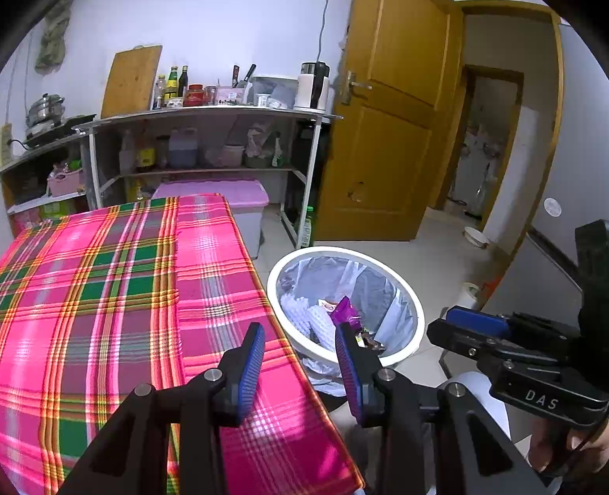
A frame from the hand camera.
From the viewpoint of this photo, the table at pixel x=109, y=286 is 0.23 meters away.
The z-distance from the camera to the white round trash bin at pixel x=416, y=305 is 0.35 meters.
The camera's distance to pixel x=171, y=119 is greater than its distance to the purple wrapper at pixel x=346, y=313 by 0.62 meters.
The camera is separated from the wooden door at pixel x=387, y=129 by 1.16 meters.
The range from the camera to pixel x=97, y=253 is 0.28 meters.
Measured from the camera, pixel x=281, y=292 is 0.37 meters away.
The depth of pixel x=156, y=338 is 0.19 meters.
